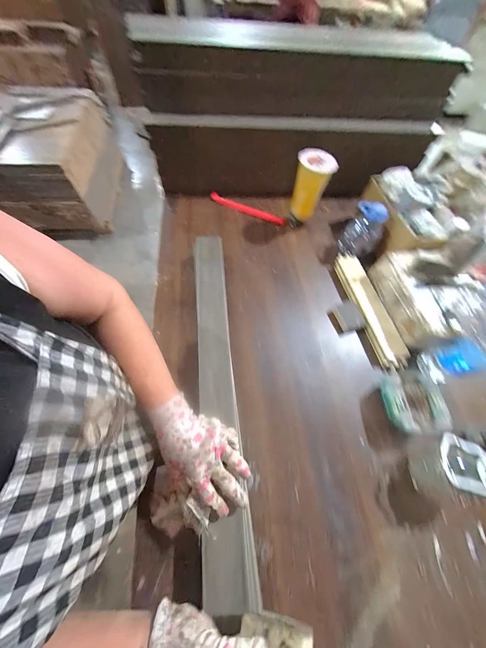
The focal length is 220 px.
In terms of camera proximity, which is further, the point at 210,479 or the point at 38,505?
the point at 210,479

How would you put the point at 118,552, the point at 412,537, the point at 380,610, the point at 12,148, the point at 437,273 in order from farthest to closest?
the point at 12,148, the point at 118,552, the point at 437,273, the point at 412,537, the point at 380,610

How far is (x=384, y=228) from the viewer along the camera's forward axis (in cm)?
60.9

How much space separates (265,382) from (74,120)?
85.42 inches

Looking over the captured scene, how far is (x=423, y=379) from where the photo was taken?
433 millimetres

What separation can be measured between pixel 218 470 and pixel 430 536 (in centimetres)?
38.5

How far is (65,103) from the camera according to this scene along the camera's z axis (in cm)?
152.7

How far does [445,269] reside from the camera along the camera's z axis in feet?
1.572

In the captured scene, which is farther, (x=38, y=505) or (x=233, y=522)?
(x=233, y=522)

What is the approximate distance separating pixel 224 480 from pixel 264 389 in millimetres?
214

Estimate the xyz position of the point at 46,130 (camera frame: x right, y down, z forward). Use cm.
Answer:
(-133.4, -131.1, 148.7)

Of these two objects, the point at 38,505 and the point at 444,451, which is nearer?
the point at 38,505

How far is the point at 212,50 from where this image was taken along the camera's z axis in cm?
48.6

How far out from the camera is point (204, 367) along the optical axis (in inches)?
16.63

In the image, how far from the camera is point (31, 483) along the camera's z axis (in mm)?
167

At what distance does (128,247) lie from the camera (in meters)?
1.685

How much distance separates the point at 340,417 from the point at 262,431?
6.45 inches

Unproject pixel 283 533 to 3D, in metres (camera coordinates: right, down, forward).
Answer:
(0.066, 0.345, 0.360)

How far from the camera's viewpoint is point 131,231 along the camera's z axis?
176.9 cm

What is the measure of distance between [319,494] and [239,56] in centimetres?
94.1

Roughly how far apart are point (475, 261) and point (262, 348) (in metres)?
0.478

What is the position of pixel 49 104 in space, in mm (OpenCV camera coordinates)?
(-1369, -1548, 1546)

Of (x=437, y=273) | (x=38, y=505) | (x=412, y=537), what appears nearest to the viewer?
(x=38, y=505)
